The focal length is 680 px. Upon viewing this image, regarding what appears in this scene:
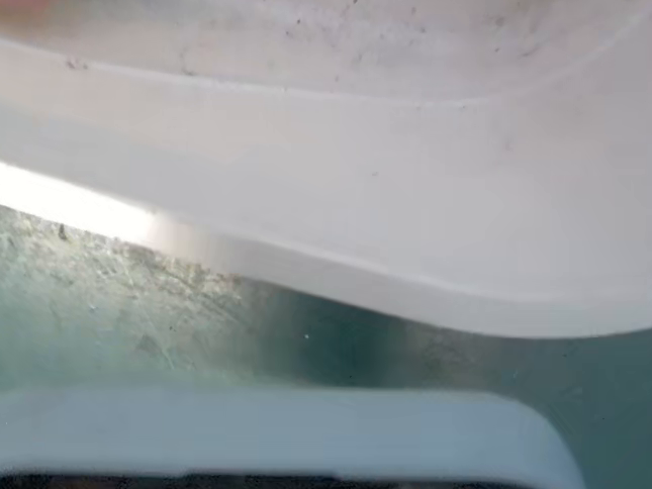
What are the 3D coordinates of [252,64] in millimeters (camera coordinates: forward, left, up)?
(160, 18, 41)

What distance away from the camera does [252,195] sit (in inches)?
4.63

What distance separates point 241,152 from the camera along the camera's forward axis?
0.126m

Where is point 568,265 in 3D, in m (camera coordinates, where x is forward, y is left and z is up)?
(0.117, -0.038, -0.003)

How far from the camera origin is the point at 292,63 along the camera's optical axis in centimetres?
16.2

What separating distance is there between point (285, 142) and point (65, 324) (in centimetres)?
13.1

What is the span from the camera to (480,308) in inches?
4.46

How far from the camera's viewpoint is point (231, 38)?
0.162 m

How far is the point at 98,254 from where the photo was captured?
21.1 cm

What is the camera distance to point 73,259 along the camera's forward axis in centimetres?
21.3

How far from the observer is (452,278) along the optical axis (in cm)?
11.4

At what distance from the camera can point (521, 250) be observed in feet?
0.393

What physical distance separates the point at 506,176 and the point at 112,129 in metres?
0.075

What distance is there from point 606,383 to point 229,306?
0.114m

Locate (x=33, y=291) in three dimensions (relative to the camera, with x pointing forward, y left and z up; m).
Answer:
(0.220, 0.100, -0.014)
